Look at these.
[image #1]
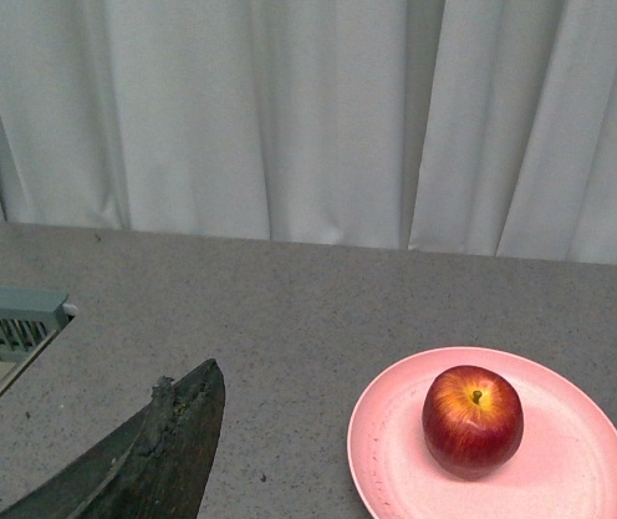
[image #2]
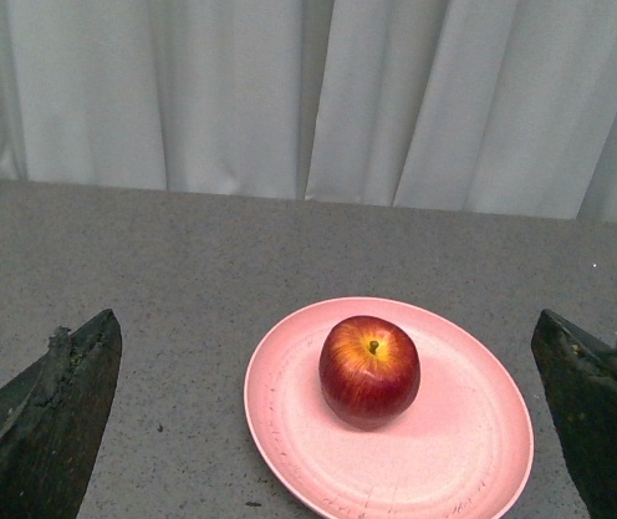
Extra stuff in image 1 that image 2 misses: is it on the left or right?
left
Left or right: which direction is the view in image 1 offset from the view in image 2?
left
